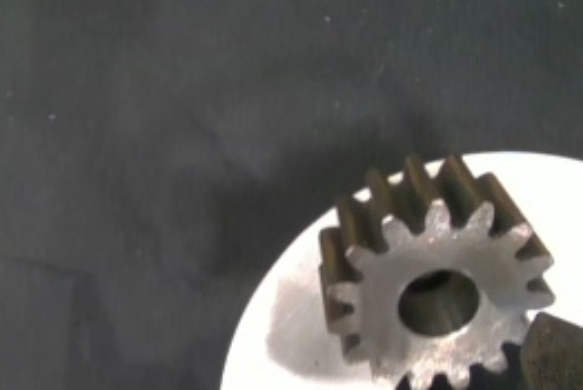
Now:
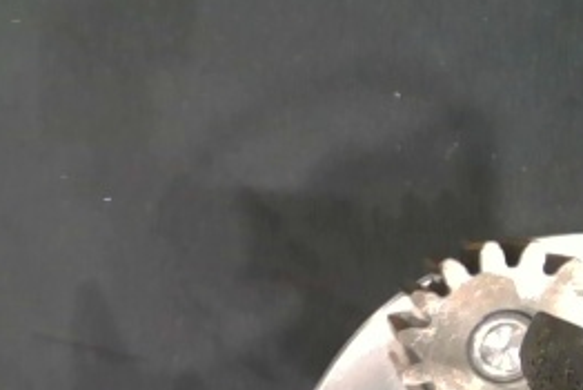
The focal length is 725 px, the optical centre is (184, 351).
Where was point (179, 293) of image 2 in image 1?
[119, 209]
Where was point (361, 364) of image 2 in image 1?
[290, 275]
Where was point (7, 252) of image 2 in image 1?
out of view
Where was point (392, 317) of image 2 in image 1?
[318, 228]
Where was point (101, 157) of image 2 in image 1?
[45, 75]
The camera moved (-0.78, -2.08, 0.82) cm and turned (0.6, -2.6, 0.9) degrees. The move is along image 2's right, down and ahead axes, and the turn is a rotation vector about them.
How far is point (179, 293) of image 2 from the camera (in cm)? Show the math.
Same point in image 1: (119, 209)
Lens distortion: small
Without the rotation = (119, 209) rotated by (-0.6, 2.6, -0.9) degrees = (150, 218)
Parallax in y = 218 − 293 = -75 px
Pixels from centre = 218 − 351 = -133 px
Depth = (focal length × move down − pixels from centre × move ahead) ÷ parallax = (725 × (-2.08) − (-133) × 0.82) ÷ (-75) = (-1508 − (-109.06)) ÷ (-75) = -1398.94 ÷ (-75) = 18.7 cm
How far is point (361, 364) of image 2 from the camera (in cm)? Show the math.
Same point in image 1: (290, 275)
Lens distortion: small
Without the rotation = (290, 275) rotated by (-0.6, 2.6, -0.9) degrees = (323, 280)
Parallax in y = 280 − 364 = -84 px
Pixels from centre = 280 − 351 = -71 px
Depth = (focal length × move down − pixels from centre × move ahead) ÷ parallax = (725 × (-2.08) − (-71) × 0.82) ÷ (-84) = (-1508 − (-58.22)) ÷ (-84) = -1449.78 ÷ (-84) = 17.3 cm
